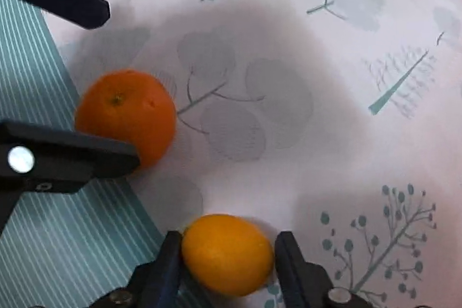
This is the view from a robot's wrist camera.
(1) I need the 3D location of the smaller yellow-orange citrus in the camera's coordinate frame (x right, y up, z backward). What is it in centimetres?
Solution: (-0.1, -3.3, -10.2)
